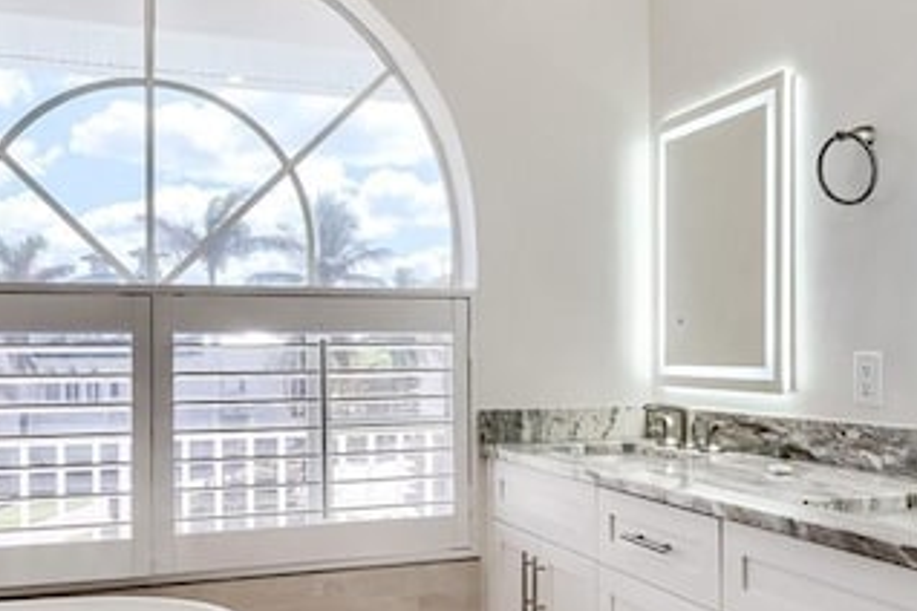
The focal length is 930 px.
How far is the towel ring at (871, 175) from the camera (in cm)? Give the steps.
Endpoints: (847, 127), (846, 207)
Real size ≈ 19.3 cm
Size in the image = √((847 - 846)² + (207 - 127)²) = 80 px
Depth = focal length × real size / size in the image = 930 × 19.3 / 80 = 224.4 cm
